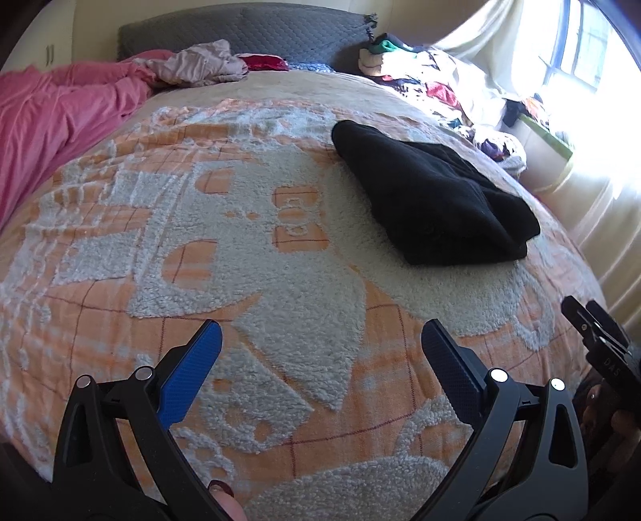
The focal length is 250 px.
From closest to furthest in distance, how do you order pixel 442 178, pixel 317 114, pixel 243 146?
1. pixel 442 178
2. pixel 243 146
3. pixel 317 114

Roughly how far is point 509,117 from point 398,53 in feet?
3.23

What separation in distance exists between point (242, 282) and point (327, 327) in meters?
0.07

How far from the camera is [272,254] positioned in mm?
193

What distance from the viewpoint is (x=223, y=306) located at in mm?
151

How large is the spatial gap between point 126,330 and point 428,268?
0.24 m

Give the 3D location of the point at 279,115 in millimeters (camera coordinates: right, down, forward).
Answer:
(-84, -296, 456)

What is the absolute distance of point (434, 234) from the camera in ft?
0.58

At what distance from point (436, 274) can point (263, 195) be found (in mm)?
186

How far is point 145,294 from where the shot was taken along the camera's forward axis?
14.4 cm

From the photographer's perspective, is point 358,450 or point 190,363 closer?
point 190,363

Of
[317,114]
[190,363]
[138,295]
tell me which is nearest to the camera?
[190,363]

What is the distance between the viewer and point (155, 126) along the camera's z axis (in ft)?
1.18

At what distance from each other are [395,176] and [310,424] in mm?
201

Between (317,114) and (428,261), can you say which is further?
(317,114)

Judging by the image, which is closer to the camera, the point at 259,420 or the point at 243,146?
the point at 259,420

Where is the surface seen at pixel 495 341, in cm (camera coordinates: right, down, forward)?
(15.0, 7.3, 16.3)

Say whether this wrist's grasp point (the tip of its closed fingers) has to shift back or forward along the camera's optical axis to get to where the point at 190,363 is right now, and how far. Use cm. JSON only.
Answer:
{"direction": "back", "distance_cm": 5.2}

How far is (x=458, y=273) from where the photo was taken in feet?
0.67

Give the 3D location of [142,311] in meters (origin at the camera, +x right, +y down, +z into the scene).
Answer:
(-0.122, 0.038, 0.134)

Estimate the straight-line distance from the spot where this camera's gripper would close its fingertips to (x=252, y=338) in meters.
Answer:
0.04

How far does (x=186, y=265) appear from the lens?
17.2 cm

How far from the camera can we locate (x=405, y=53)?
1.25 m

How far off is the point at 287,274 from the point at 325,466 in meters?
0.13

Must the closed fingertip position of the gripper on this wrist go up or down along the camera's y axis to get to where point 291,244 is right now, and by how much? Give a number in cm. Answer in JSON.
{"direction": "up", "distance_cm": 4.4}

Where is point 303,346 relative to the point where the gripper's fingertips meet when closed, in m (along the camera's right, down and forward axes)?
(-0.009, 0.019, 0.010)

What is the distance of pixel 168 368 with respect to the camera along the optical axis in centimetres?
6.8
